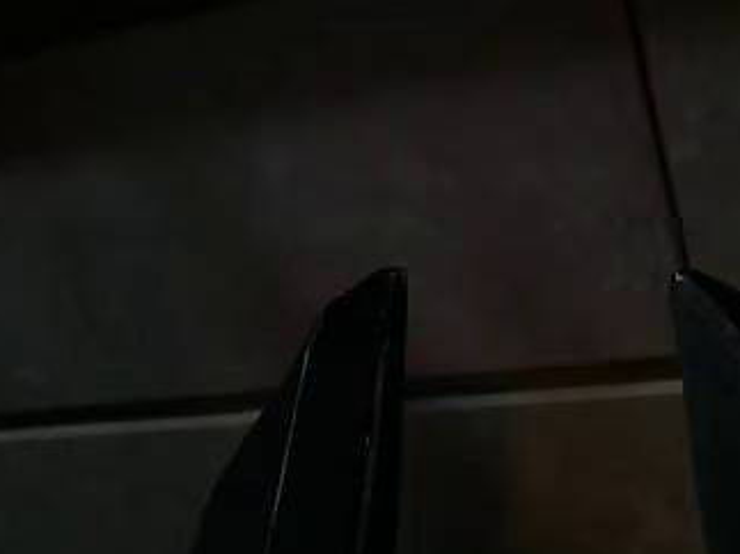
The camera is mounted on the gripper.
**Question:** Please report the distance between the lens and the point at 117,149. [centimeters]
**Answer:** 33.8 cm

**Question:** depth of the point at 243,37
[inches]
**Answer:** 11.4 in

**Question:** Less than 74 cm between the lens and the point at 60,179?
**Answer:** yes

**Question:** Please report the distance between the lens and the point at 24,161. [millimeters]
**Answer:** 355 mm

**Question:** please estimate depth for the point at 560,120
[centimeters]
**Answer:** 28.2 cm

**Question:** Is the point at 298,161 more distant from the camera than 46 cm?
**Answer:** no

